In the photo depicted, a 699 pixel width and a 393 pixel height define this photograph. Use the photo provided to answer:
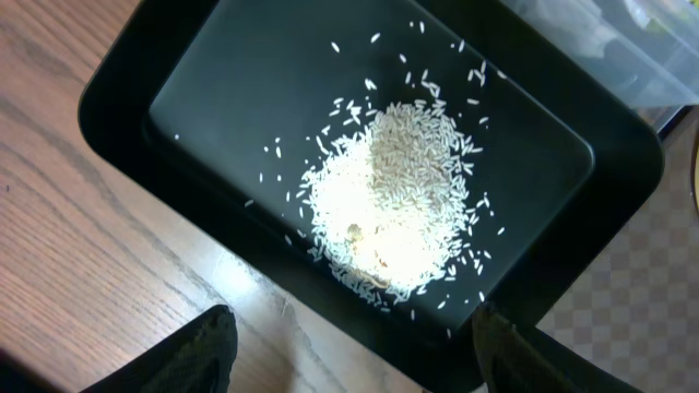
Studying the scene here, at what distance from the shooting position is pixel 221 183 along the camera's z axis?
0.23 meters

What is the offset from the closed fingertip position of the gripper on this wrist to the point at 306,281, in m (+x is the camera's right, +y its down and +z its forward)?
(-0.027, 0.017, 0.121)

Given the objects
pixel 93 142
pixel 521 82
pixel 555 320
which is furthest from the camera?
pixel 555 320

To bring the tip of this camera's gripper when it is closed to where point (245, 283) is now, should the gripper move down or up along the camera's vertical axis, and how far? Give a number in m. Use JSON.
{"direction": "down", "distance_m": 0.024}

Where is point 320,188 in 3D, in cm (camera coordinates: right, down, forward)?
(-2.0, -0.6, 22.6)

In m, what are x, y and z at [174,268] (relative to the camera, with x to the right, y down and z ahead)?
(-0.120, 0.048, 0.238)

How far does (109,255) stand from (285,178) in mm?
133

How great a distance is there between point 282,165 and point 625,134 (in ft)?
0.65

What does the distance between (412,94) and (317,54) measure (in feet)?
0.21

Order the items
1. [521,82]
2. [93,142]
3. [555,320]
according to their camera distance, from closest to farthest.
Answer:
[93,142] → [521,82] → [555,320]

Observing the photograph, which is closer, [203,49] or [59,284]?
[203,49]

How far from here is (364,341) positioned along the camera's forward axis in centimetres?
20.1

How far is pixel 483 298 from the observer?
0.773 ft

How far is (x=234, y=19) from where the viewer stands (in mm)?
214

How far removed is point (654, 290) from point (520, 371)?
23.5 centimetres

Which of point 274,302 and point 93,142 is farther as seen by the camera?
point 274,302

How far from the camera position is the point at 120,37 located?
6.97 inches

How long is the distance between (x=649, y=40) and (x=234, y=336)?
9.53 inches

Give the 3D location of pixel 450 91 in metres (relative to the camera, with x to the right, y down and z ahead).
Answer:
(0.060, -0.065, 0.217)

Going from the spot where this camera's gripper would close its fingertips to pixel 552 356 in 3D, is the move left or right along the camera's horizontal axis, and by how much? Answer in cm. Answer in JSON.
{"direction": "right", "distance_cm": 3.7}

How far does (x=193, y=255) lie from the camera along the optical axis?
23.7 cm

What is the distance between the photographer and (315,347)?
0.24m

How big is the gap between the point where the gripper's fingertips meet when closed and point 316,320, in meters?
0.16

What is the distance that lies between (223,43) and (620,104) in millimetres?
225

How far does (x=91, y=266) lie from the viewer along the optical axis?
0.24 meters

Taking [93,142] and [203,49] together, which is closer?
[93,142]

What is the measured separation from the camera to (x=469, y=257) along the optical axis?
23.2cm
